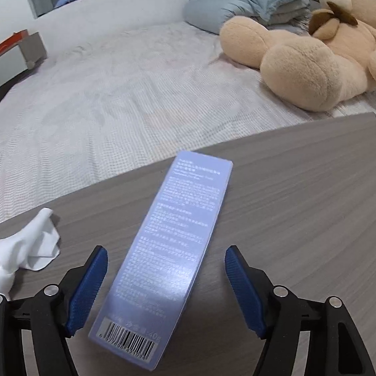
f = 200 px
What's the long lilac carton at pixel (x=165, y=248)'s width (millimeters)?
43
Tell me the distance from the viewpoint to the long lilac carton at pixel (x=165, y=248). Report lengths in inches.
4.7
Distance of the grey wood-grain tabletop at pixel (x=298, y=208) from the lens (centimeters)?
15.0
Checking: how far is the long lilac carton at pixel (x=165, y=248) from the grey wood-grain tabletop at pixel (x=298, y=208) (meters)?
0.121
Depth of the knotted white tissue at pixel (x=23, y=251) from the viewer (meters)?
0.140
